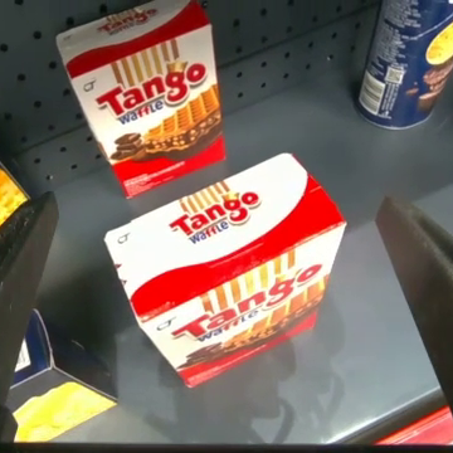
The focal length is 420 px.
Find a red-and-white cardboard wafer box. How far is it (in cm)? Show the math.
Location: (223, 258)
Endpoints: (135, 316), (341, 217)
Apparent size = sqrt((341 - 135)^2 + (316 - 217)^2) = 229 px
Actual size ≈ 9.6 cm
Distance = focal length * actual size / apparent size = 420 * 9.6 / 229 = 17.6 cm
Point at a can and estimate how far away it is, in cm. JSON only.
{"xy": [424, 27], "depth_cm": 29.0}
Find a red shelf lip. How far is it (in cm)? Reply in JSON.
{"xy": [432, 432], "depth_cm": 25.3}
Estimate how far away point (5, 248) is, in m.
0.096
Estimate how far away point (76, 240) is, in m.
0.362
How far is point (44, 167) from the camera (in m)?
0.377
